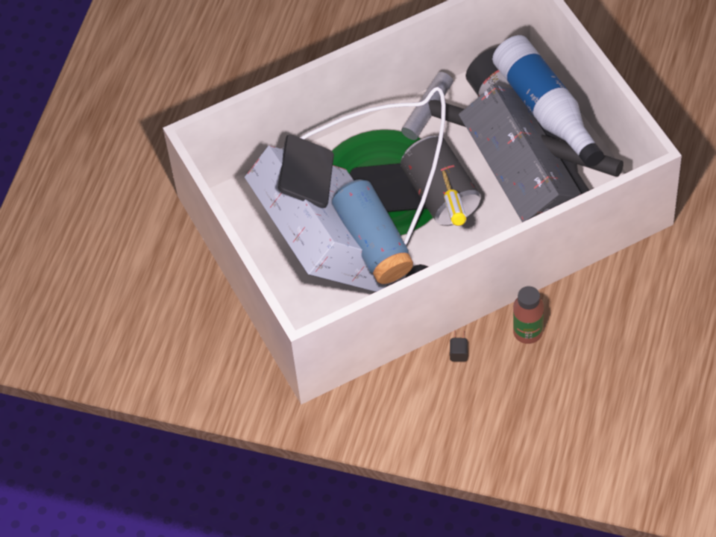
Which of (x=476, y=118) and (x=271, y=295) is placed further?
(x=476, y=118)

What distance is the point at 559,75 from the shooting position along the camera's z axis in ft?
10.849

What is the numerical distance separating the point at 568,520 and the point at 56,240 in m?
0.854

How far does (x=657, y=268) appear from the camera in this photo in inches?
123.55

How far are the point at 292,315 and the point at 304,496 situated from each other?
0.674 metres

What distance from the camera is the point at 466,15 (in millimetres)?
3232

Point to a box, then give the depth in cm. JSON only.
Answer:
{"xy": [517, 153], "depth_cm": 311.1}

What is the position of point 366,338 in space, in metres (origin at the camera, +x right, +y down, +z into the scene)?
(0.012, 0.095, 2.999)

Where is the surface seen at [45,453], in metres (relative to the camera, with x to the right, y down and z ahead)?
(-0.534, 0.317, 3.791)

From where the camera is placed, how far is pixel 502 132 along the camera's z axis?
312.7 centimetres

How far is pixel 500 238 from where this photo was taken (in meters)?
2.977

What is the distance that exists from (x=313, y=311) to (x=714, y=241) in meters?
0.580

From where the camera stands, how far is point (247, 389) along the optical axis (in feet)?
10.064

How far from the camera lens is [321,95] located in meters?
3.209

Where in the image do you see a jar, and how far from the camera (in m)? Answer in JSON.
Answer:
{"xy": [372, 231], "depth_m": 2.978}

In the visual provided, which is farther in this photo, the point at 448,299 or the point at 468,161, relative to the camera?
the point at 468,161

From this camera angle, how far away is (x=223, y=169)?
10.603 ft

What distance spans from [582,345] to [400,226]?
32.0cm
